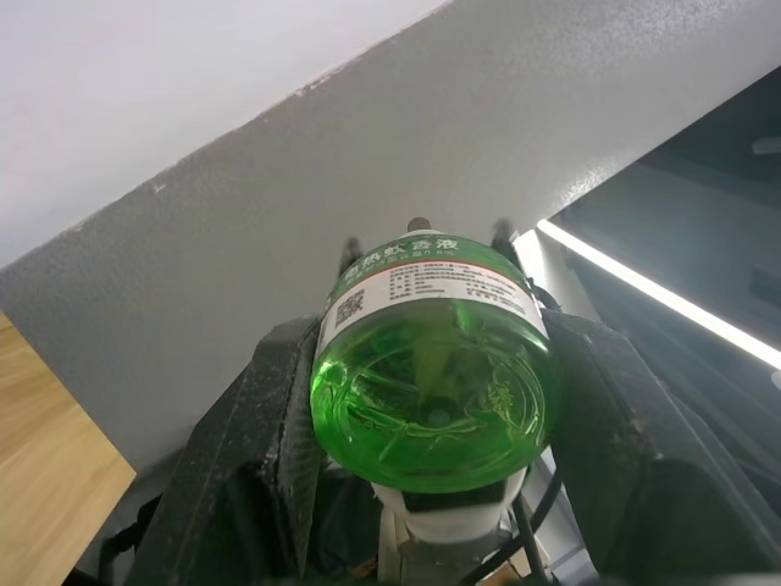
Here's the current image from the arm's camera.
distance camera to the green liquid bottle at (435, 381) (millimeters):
76
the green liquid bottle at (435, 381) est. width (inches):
1.5
